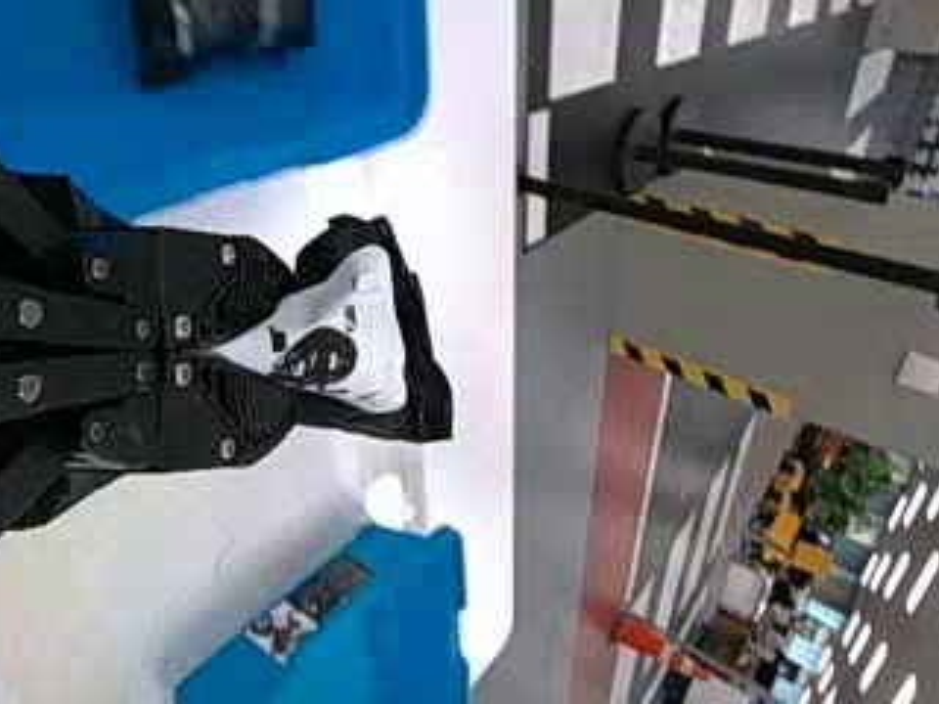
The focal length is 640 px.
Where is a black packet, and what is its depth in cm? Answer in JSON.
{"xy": [192, 30], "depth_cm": 28.0}
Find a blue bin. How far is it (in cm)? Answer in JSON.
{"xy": [368, 652], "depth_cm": 59.9}
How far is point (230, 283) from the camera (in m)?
0.171
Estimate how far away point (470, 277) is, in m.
0.536
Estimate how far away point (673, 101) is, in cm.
260.4
